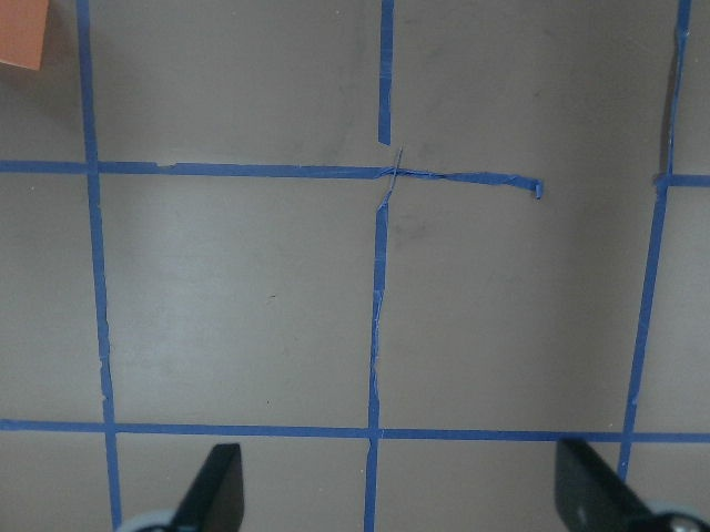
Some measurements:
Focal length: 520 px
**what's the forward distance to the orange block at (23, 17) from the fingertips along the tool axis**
24.4 cm or so.

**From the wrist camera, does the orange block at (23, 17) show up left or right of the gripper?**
Left, no doubt.

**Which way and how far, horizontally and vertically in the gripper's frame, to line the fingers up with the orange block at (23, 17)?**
It's 26.4 cm left and 22.1 cm up in the gripper's frame.

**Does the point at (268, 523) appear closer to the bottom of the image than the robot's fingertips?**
Yes.

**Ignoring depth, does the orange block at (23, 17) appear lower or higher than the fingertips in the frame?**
In the frame, the orange block at (23, 17) appears higher than the fingertips.

